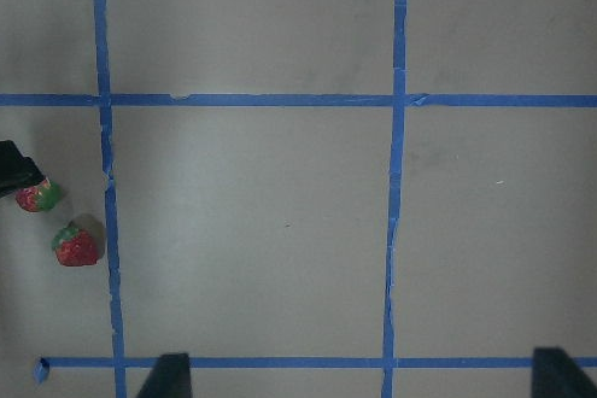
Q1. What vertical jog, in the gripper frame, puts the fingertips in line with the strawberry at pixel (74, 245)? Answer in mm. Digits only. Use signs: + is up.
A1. -41

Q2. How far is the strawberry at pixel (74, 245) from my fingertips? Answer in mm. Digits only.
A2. 365

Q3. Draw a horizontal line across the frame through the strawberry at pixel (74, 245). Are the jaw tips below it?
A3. yes

